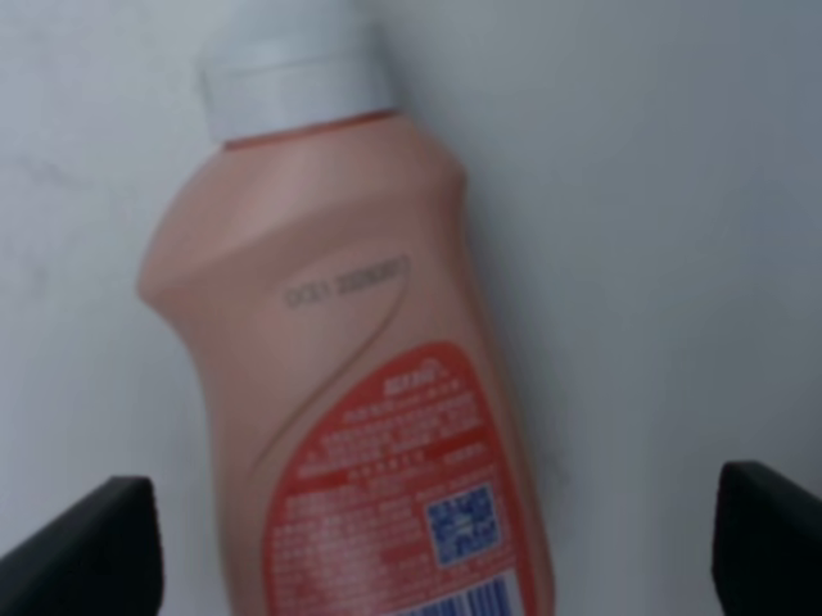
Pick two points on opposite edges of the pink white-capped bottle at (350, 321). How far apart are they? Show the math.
Real size ≈ 4.5 cm
Opposite edges: (192, 358), (478, 292)
Size in the image = √((478 − 192)² + (358 − 292)²) = 294 px
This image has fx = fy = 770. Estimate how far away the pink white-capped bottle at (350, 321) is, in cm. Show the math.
Distance = focal length × real size ÷ size in the image = 770 × 4.5 ÷ 294 = 11.8 cm
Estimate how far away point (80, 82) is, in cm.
12.2
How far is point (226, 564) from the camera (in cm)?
12.4
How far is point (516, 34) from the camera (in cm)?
12.9
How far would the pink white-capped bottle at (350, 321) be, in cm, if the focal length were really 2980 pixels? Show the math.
Distance = focal length × real size ÷ size in the image = 2980 × 4.5 ÷ 294 = 45.6 cm
